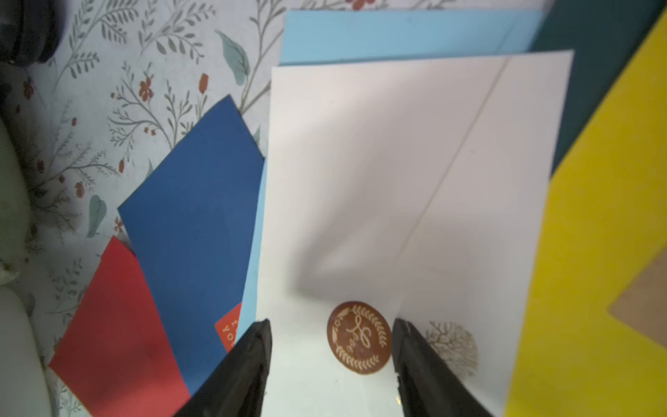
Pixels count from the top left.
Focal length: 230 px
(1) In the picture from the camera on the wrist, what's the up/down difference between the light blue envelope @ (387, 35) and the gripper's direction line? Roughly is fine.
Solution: Up 0.10 m
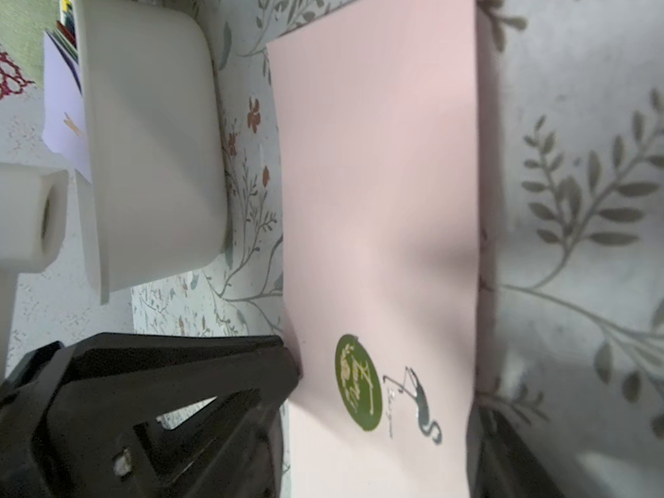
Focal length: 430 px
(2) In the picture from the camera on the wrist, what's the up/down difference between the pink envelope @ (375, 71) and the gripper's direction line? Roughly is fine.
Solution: Up 0.06 m
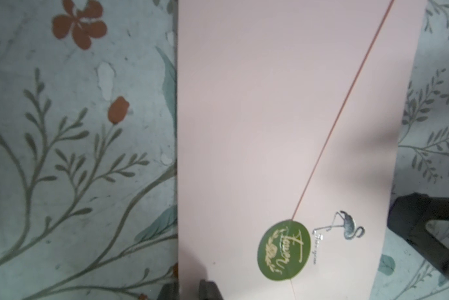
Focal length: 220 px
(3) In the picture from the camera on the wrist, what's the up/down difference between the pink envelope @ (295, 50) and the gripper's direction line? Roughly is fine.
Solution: Up 0.09 m
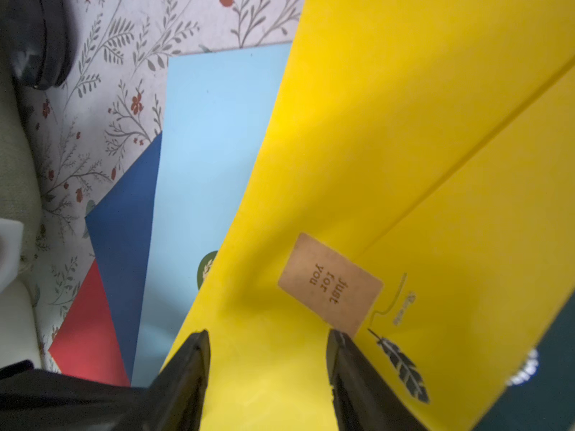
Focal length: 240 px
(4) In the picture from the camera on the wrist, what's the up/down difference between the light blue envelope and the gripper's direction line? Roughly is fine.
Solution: Up 0.09 m
